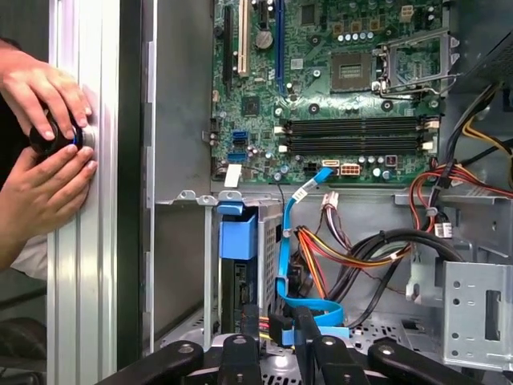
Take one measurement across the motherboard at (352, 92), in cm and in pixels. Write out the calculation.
Actual size: about 24.3 cm
Opposite edges: (212, 90), (440, 94)
Size in pixels = sqrt((440 - 212)^2 + (94 - 90)^2) = 228 px
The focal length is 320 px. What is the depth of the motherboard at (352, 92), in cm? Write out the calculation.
Depth = focal length * actual size / size in pixels = 320 * 24.3 / 228 = 34.1 cm
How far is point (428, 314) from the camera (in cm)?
33.0
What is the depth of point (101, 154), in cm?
44.5
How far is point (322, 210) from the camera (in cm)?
34.5
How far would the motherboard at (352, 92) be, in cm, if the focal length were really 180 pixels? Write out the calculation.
Depth = focal length * actual size / size in pixels = 180 * 24.3 / 228 = 19.2 cm
